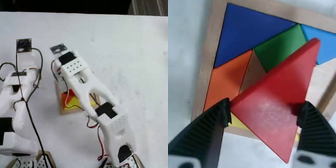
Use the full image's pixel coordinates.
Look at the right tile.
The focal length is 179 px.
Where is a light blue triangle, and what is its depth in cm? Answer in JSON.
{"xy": [332, 44], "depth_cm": 14.6}
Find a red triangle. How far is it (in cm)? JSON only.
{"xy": [276, 99], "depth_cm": 13.1}
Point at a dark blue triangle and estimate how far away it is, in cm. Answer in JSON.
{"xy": [247, 30], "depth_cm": 14.4}
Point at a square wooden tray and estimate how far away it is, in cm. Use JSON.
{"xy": [206, 69], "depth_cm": 16.0}
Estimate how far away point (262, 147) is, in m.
0.206
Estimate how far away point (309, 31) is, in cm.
14.2
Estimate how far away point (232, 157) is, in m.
0.215
